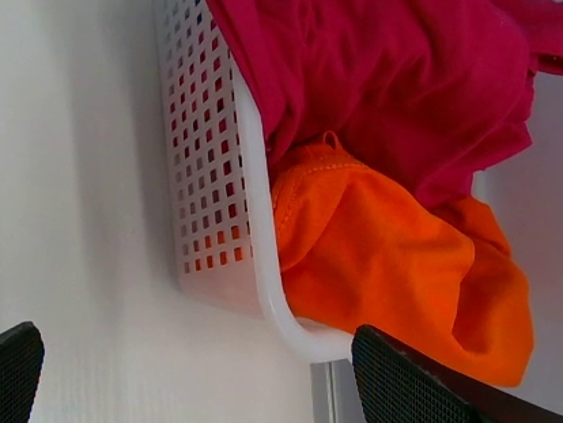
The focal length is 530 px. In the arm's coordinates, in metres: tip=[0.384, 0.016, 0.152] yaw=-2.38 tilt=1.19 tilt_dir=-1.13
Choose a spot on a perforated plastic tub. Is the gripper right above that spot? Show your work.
Perforated plastic tub: pixel (218, 167)
Going straight down, the gripper lands at: (16, 354)
Error right in the picture ≈ 0.067 m
Error up in the picture ≈ 0.091 m
Picture right, in the arm's axes = (cos(yaw), sin(yaw)) = (cos(-2.38), sin(-2.38)) = (-0.724, -0.690)
Picture up, in the arm's axes = (-sin(yaw), cos(yaw)) = (0.690, -0.724)
Move = error right · picture right + error up · picture up = 0.067 · (-0.724, -0.690) + 0.091 · (0.690, -0.724) = (0.014, -0.112) m
Goal = tip + move = (0.384, 0.016) + (0.014, -0.112) = (0.398, -0.096) m
Length of the move = √(0.014² + (-0.112)²) = 0.113 m
Lined up (within 0.02 m)? 0.113 ≥ 0.02, so no
